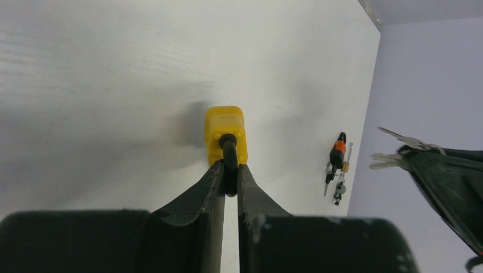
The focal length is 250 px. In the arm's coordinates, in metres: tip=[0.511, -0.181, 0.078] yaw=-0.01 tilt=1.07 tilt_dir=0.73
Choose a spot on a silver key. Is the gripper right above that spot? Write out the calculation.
Silver key: at (420, 144)
Where the gripper would land: (167, 149)
Error right in the picture: about 0.142 m
Error up in the picture: about -0.002 m
Picture right, in the arm's axes = (cos(yaw), sin(yaw)) = (cos(-0.01), sin(-0.01)) = (1.000, -0.010)
Picture up, in the arm's axes = (-sin(yaw), cos(yaw)) = (0.010, 1.000)
Move = error right * picture right + error up * picture up = 0.142 * (1.000, -0.010) + (-0.002) * (0.010, 1.000) = (0.142, -0.003) m
Goal = tip + move = (0.511, -0.181) + (0.142, -0.003) = (0.653, -0.184) m
Distance to move = sqrt(0.142^2 + (-0.003)^2) = 0.142 m
Lined up (within 0.02 m)? 0.142 >= 0.02, so no
